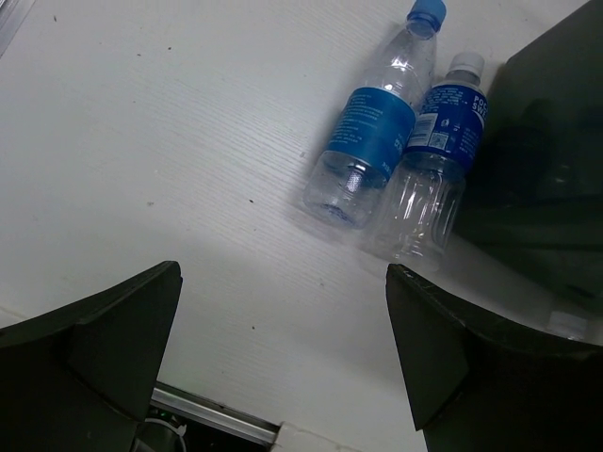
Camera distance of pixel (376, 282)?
That's 0.358 metres.
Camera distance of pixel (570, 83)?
That's 0.276 metres.
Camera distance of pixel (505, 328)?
That's 0.082 metres.
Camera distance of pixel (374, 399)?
That's 0.354 metres.
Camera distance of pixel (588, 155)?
That's 0.232 metres.
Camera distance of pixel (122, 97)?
That's 0.313 metres.
